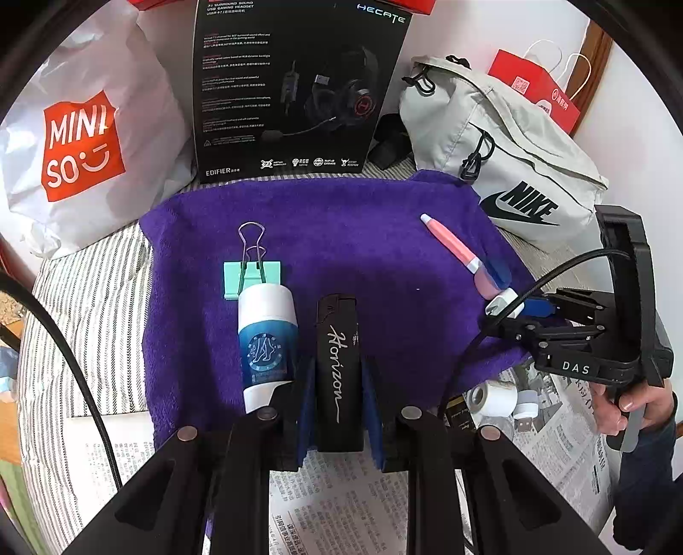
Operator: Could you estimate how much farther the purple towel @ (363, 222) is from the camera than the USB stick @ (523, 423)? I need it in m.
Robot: 0.091 m
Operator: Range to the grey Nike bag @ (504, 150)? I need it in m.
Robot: 0.238 m
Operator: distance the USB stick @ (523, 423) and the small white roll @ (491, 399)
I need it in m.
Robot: 0.065 m
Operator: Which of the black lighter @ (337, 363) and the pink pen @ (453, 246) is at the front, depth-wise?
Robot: the black lighter
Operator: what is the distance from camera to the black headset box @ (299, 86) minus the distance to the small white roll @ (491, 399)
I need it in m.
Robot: 0.049 m
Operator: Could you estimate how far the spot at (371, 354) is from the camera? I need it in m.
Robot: 0.178 m
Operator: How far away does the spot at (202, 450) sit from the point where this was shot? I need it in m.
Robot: 0.062 m
